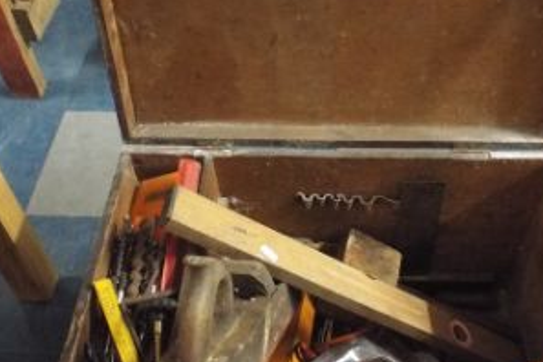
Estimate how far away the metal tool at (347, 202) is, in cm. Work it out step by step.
Edge pixels: (294, 198), (399, 203)
Real size across the view ≈ 16.8 cm
Size in pixels = √((399 - 294)² + (203 - 198)²) = 105 px
Focal length ≈ 660 px
Depth = focal length · real size / size in pixels = 660 · 16.8 / 105 = 105.6 cm
